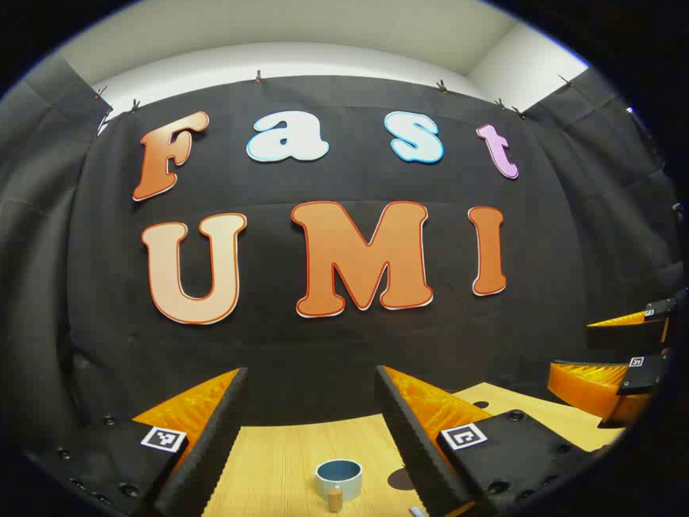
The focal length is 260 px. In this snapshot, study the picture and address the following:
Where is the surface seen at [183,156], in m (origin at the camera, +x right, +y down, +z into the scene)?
(-0.454, -0.352, 0.573)

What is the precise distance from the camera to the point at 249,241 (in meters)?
0.58

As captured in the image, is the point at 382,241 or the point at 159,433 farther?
the point at 382,241

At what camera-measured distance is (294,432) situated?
1.608ft

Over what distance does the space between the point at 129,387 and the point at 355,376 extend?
71.8 cm

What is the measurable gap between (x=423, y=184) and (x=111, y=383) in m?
1.23

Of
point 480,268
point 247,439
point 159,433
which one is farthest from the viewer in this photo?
point 480,268

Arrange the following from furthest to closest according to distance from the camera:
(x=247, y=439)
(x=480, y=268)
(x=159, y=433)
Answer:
(x=480, y=268), (x=247, y=439), (x=159, y=433)

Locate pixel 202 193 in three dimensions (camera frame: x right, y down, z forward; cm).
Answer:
(-36.8, -20.3, 57.3)

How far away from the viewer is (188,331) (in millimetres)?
533

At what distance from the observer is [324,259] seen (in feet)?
2.00

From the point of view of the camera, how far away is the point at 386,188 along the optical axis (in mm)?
661

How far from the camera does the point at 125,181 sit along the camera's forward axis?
21.11 inches

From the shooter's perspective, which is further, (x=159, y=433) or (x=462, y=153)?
(x=462, y=153)

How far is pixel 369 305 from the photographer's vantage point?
0.62 metres

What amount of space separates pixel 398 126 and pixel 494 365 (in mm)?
883

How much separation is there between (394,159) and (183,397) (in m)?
0.75

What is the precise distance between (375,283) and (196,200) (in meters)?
0.53

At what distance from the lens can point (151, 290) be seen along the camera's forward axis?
525 mm

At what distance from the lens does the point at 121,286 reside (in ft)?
1.66

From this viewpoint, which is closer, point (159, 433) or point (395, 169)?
point (159, 433)

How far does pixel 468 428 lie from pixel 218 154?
77.3 cm

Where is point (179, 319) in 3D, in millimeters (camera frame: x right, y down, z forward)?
(-418, 174, 528)
